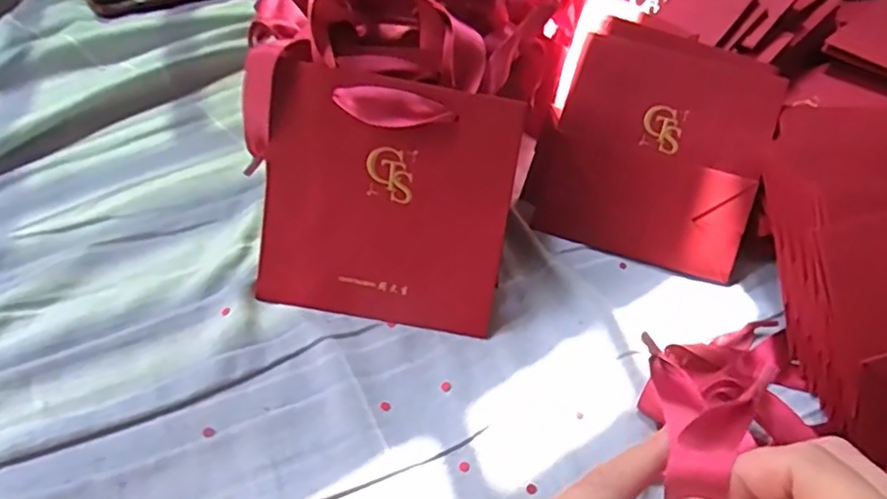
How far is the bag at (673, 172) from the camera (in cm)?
43.6
